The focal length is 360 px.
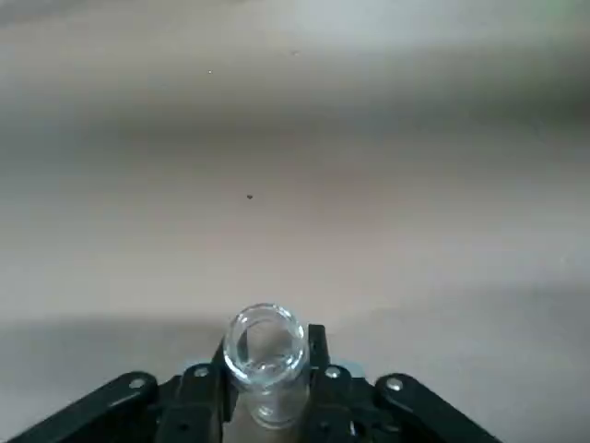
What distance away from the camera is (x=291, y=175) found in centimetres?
24.1

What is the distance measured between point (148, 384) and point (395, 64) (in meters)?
0.318

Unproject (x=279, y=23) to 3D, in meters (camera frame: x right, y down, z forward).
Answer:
(-0.017, -0.206, 0.360)

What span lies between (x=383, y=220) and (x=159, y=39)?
0.283 metres

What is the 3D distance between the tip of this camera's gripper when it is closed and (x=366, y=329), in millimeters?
51

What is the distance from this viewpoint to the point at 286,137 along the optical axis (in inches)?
10.31

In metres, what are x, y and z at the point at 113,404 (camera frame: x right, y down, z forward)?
(-0.048, 0.047, 0.093)

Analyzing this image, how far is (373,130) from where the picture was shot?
26.8cm

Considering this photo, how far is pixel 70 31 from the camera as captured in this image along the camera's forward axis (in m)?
0.348

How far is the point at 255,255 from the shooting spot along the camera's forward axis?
20.6 centimetres

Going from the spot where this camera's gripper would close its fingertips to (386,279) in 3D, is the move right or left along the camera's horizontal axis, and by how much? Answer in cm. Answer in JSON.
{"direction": "right", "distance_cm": 5.8}

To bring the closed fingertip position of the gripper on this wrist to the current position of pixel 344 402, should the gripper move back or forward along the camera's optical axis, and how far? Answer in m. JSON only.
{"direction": "back", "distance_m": 0.065}

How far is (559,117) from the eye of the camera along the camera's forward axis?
27.8 centimetres

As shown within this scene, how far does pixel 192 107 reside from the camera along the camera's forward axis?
0.282 m

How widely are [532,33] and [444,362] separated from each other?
0.353 metres

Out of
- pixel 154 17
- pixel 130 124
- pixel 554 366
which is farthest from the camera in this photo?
pixel 154 17

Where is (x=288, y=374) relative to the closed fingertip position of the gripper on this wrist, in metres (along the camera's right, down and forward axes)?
(0.005, 0.000, -0.035)

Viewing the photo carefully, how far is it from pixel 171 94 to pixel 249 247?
16.4 cm

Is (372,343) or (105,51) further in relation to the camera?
(105,51)

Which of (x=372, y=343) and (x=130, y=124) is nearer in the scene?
(x=372, y=343)

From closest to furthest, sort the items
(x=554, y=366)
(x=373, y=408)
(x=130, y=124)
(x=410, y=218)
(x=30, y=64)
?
(x=373, y=408), (x=554, y=366), (x=410, y=218), (x=130, y=124), (x=30, y=64)

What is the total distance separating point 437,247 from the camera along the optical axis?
0.687 ft

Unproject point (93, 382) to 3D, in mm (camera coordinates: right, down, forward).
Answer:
(-95, 73, 166)

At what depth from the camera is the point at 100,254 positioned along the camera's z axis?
0.205 metres

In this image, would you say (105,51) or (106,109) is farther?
(105,51)

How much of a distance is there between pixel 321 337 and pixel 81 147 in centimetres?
22.8
